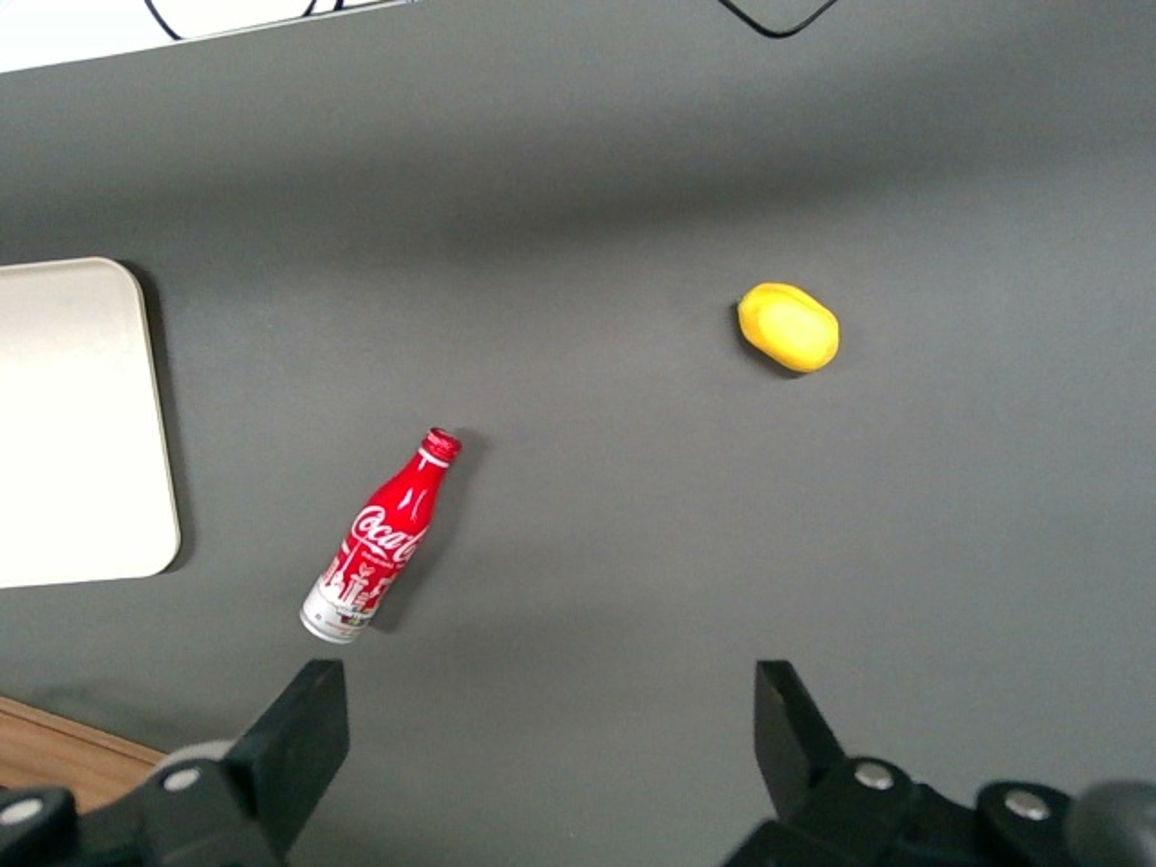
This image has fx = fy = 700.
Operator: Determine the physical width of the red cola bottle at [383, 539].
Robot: Best guess: 5.4 cm.
